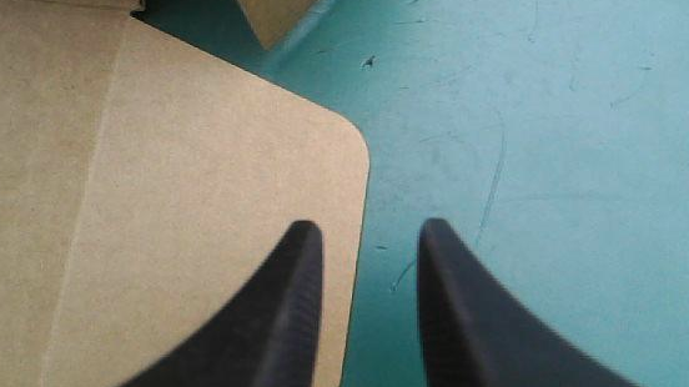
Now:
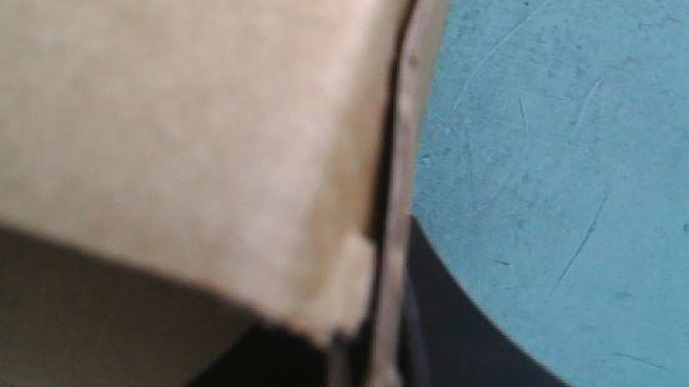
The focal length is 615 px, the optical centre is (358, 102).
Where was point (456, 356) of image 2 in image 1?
on the gripper
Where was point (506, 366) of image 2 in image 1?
on the gripper
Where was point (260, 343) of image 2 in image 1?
on the gripper
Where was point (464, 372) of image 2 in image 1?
on the gripper
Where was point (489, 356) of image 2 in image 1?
on the gripper
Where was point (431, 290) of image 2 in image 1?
on the gripper
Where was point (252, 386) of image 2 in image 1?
on the gripper
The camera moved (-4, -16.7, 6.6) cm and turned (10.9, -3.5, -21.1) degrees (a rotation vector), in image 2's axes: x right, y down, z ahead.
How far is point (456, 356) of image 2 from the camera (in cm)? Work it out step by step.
Same point in image 1: it moves with the camera, so can't triangulate
Estimated depth: about 7.4 cm
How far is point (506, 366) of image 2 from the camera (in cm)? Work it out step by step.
Same point in image 1: it moves with the camera, so can't triangulate
Estimated depth: about 7.2 cm
